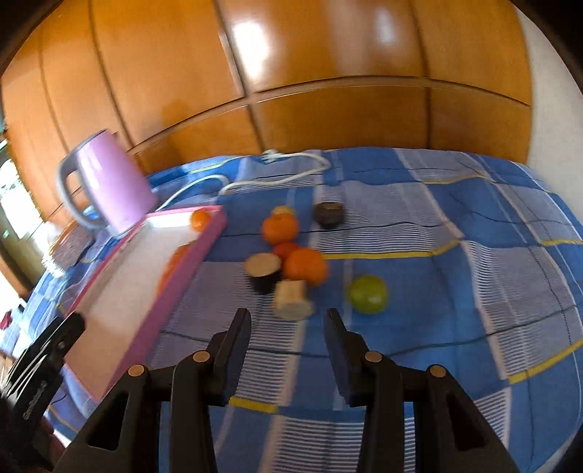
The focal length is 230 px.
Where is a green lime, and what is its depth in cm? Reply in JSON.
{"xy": [368, 294], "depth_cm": 16.5}
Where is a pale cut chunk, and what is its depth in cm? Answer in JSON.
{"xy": [292, 300], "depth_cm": 17.4}
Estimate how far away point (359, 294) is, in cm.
16.7
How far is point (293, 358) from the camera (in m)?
0.161
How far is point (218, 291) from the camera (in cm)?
23.3
